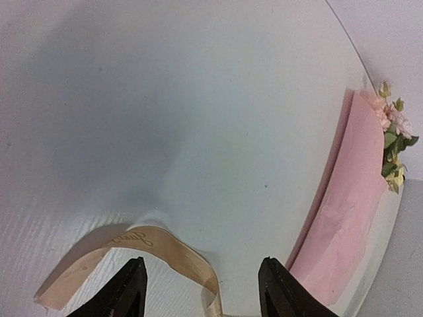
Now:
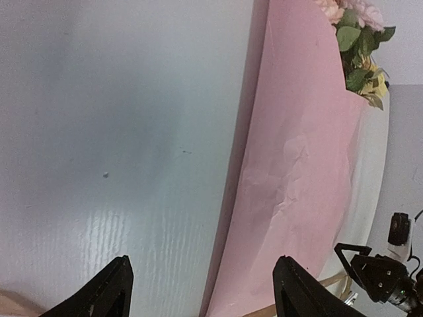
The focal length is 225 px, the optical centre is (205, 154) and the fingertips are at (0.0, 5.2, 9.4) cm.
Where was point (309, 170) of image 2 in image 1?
[355, 215]
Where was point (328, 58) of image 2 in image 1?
[377, 152]
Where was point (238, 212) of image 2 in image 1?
[313, 232]
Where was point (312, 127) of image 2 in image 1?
[362, 190]
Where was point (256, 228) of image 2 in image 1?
[322, 242]
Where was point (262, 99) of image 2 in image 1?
[340, 167]
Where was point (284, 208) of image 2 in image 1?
[340, 234]
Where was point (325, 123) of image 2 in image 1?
[367, 190]
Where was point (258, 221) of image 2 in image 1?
[325, 238]
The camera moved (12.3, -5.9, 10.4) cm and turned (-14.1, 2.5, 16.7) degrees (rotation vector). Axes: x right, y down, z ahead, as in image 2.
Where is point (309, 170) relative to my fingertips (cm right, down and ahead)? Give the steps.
Same point in image 1: (355, 215)
Lens distortion: too large to triangulate
Depth: about 18.8 cm
Right of the camera: about 9.3 cm
Down from the camera: about 1.5 cm
Offset = (right, down, depth) - fingertips = (9.3, 1.5, 18.8) - (0.0, 5.2, 9.4) = (9.3, -3.7, 9.4) cm
Would closing now pinch that exact spot? no
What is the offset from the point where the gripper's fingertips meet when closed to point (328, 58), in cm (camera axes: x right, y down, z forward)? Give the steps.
Same point in image 1: (377, 152)
Lens distortion: too large to triangulate
Depth: about 17.1 cm
Right of the camera: about 11.1 cm
Down from the camera: about -8.7 cm
Offset = (right, down, depth) - fingertips = (11.1, -8.7, 17.1) - (0.0, 5.2, 9.4) = (11.1, -13.9, 7.7) cm
Would closing now pinch that exact spot? no
